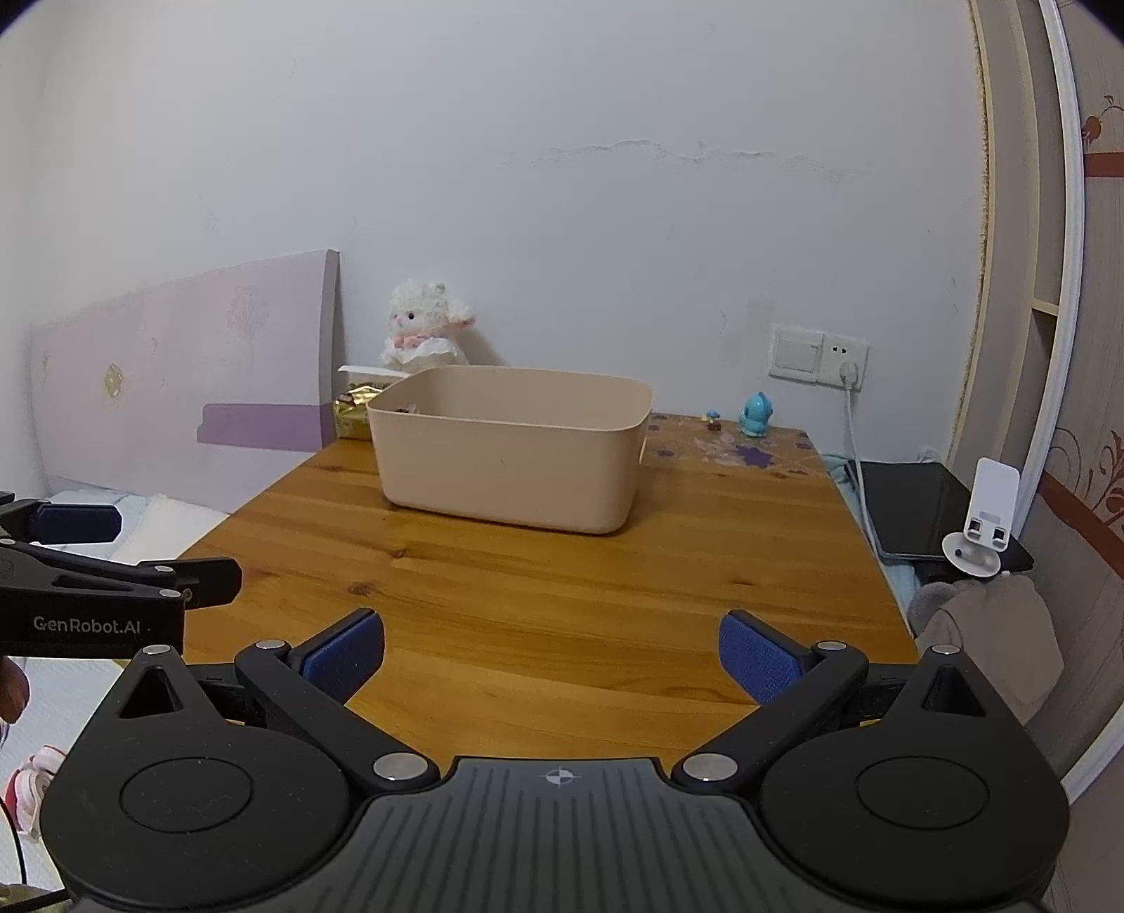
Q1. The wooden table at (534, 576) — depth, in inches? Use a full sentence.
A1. From where the picture was taken, the wooden table at (534, 576) is about 18.5 in away.

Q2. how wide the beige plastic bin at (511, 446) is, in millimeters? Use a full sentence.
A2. The estimated width of the beige plastic bin at (511, 446) is 283 mm.

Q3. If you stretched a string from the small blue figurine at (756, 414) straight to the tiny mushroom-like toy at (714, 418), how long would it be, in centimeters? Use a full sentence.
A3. From the small blue figurine at (756, 414) to the tiny mushroom-like toy at (714, 418) it is 7.1 cm.

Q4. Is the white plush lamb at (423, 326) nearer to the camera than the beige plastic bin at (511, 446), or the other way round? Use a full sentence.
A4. Between the white plush lamb at (423, 326) and the beige plastic bin at (511, 446), the nearer to the camera turns out to be the beige plastic bin.

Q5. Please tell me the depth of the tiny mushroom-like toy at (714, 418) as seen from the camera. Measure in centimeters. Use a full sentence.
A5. The z-distance from the camera to the tiny mushroom-like toy at (714, 418) is 82.5 cm.

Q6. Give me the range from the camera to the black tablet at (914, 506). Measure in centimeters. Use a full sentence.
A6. The black tablet at (914, 506) is at a depth of 67.6 cm.

